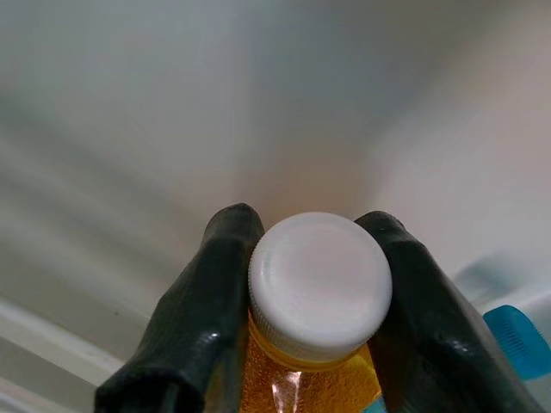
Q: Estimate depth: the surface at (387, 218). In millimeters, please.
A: 88mm
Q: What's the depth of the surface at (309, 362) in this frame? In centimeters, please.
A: 6.9cm
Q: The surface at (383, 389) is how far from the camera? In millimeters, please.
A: 67mm
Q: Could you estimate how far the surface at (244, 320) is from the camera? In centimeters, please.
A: 6.5cm
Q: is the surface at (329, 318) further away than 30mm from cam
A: yes
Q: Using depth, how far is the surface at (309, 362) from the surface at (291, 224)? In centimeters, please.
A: 2.8cm
